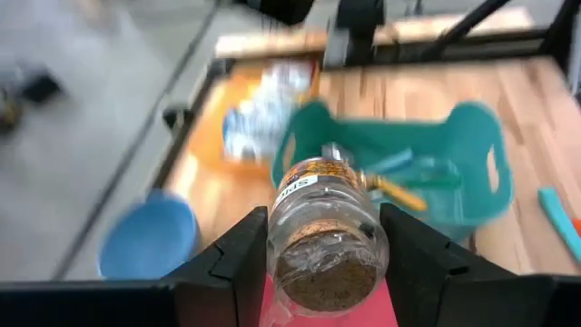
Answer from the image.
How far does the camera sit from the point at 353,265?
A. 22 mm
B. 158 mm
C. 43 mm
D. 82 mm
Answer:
D
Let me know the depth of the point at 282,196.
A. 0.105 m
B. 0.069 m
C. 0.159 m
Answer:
A
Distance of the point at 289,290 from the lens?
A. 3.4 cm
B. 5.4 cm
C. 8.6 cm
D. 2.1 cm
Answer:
C
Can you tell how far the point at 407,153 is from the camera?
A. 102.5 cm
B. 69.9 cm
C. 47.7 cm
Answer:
C
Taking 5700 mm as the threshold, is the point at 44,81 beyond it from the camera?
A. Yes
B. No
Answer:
B
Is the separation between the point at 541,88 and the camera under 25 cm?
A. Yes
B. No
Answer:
B
